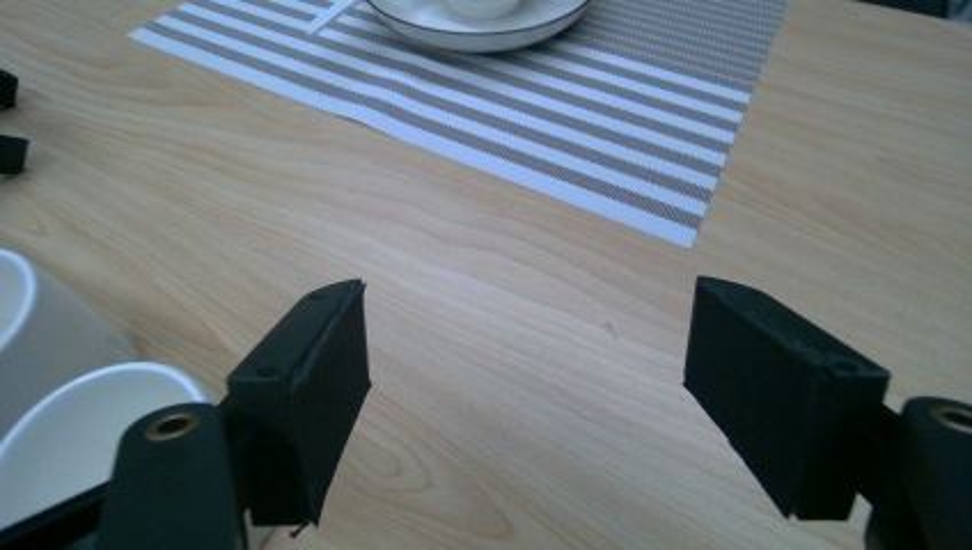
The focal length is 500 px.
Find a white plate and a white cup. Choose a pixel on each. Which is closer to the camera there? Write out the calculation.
White plate: pixel (528, 28), depth ~ 33.4 cm
White cup: pixel (63, 340), depth ~ 18.3 cm
Compare the depths: 18.3 < 33.4
Closer to the camera: white cup
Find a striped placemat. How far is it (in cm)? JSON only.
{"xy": [594, 115], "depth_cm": 32.8}
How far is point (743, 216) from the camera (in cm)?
27.9
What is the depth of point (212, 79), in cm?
35.7
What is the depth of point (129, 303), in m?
0.25
